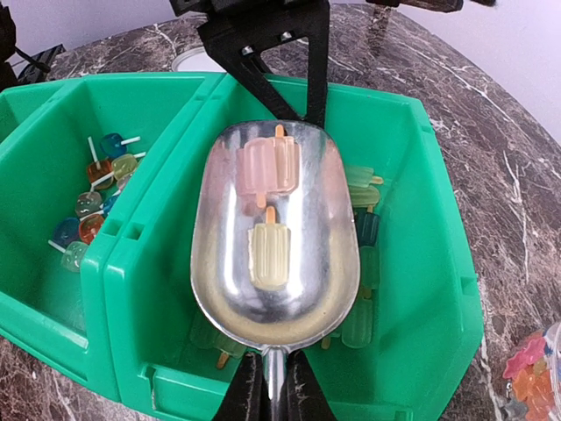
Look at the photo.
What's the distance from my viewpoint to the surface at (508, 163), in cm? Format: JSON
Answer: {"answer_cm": 26.8}
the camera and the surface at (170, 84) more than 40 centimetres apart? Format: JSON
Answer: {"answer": false}
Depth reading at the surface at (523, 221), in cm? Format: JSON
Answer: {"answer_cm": 22.4}
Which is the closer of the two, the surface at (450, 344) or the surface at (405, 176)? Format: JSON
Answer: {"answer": "surface at (450, 344)"}
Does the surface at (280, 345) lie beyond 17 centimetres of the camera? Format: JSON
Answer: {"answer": false}
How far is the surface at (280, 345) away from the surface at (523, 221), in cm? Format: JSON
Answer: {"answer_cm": 28.5}
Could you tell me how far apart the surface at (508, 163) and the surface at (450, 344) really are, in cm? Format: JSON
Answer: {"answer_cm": 30.3}
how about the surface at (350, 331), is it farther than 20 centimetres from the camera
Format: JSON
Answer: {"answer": false}
